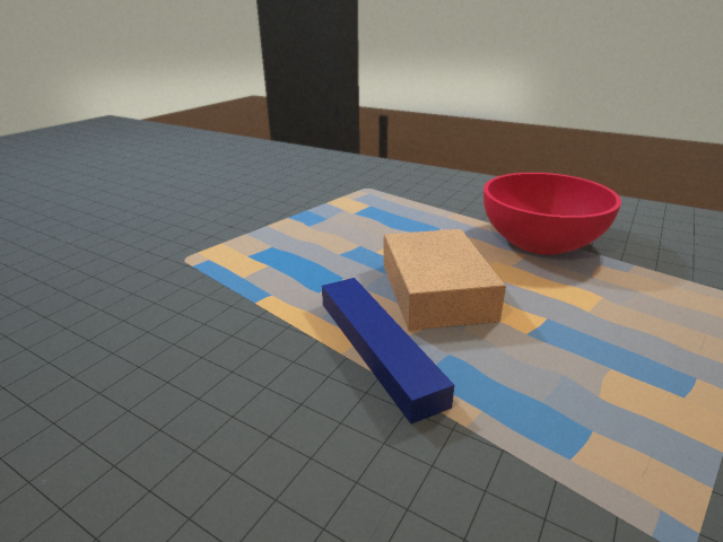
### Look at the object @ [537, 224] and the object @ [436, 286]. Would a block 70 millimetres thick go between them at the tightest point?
No.

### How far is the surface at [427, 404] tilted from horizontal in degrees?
90

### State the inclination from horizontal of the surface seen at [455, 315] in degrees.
90

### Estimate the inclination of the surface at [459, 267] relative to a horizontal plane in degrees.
0

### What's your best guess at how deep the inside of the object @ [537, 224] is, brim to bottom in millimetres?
55

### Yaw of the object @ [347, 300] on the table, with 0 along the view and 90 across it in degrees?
25

